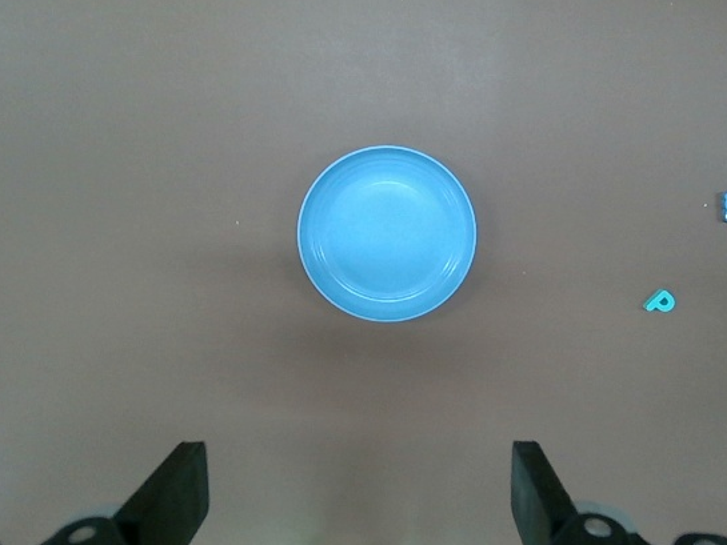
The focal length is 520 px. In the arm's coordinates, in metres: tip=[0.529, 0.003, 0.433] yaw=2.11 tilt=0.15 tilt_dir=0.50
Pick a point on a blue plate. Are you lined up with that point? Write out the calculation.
Blue plate: at (387, 219)
Going straight down, the gripper lands at: (386, 222)
Gap right in the picture ≈ 0.001 m
Gap up in the picture ≈ 0.004 m
Picture right, in the arm's axes = (cos(yaw), sin(yaw)) = (cos(2.11), sin(2.11)) = (-0.513, 0.858)
Picture up, in the arm's axes = (-sin(yaw), cos(yaw)) = (-0.858, -0.513)
Move = gap right * picture right + gap up * picture up = 0.001 * (-0.513, 0.858) + 0.004 * (-0.858, -0.513) = (-0.004, -0.001) m
Target = tip + move = (0.529, 0.003) + (-0.004, -0.001) = (0.525, 0.002) m
Distance to move = sqrt((-0.004)^2 + (-0.001)^2) = 0.004 m
Lined up (within 0.02 m)? 0.004 < 0.02, so yes
